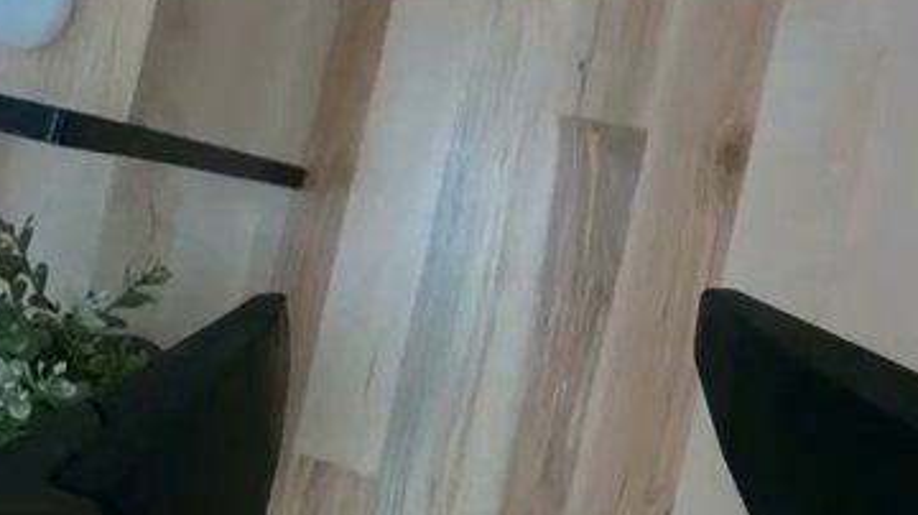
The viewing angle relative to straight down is 11°.
